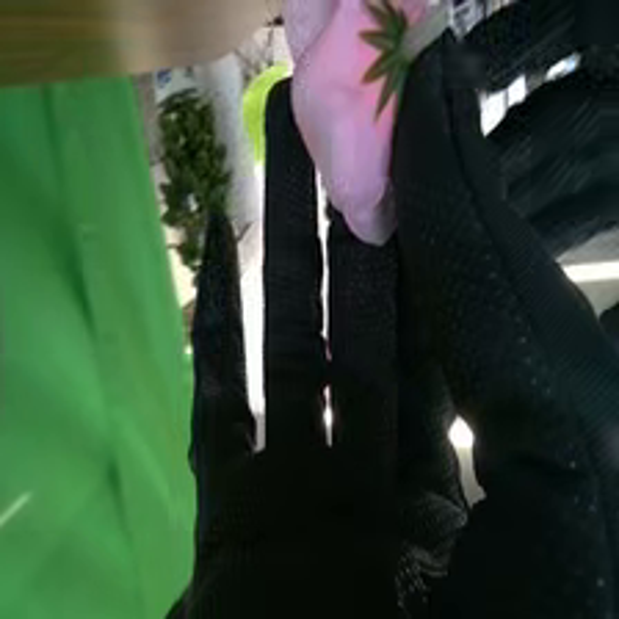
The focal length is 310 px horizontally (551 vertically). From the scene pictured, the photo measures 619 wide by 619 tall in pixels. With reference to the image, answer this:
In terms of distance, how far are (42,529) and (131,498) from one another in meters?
0.267

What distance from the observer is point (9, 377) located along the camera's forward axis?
3.032 ft

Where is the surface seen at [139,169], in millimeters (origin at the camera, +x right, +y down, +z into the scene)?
(-675, -302, 1211)

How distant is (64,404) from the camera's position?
3.410ft

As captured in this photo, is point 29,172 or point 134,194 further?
point 134,194

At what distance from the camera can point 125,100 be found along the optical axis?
117.8 cm

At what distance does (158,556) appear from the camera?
1.314 metres

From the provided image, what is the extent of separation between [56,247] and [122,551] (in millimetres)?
685

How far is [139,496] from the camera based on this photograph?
1249 mm

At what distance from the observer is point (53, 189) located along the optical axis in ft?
3.240

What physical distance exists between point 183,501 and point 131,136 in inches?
35.32

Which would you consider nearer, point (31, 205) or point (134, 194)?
point (31, 205)

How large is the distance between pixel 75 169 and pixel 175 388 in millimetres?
592

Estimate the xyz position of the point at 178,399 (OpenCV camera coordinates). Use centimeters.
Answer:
(-59.1, 22.8, 136.9)

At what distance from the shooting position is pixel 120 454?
3.886 feet

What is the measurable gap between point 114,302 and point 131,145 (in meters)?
0.345

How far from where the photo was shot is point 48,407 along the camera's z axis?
1.004 m

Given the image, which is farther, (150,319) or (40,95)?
(150,319)

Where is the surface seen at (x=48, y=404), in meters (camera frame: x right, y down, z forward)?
(-0.857, 0.178, 1.003)

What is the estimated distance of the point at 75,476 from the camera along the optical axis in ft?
3.541

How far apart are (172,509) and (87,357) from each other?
52.0cm
